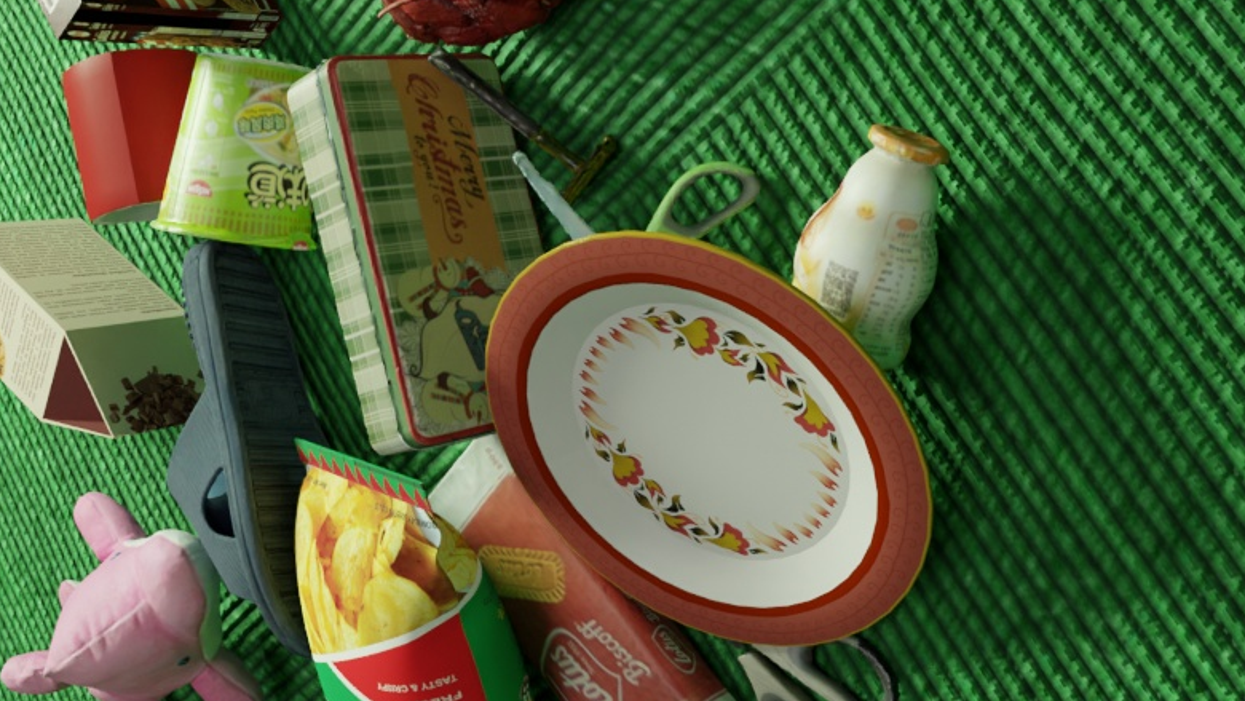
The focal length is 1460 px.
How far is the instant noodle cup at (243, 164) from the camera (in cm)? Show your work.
Edges: (232, 55), (232, 242)
True span ~ 11.2 cm
Span in the image = 242 - 55 = 187 px
Distance = focal length * true span / span in the image = 1460 * 11.2 / 187 = 87.4 cm
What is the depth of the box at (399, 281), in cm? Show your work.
Edges: (383, 55), (477, 436)
True span ~ 20.6 cm
Span in the image = sqrt((477 - 383)**2 + (436 - 55)**2) = 392 px
Distance = focal length * true span / span in the image = 1460 * 20.6 / 392 = 76.7 cm
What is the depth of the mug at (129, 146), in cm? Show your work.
Edges: (129, 50), (129, 222)
True span ~ 11.1 cm
Span in the image = 222 - 50 = 172 px
Distance = focal length * true span / span in the image = 1460 * 11.1 / 172 = 94.2 cm
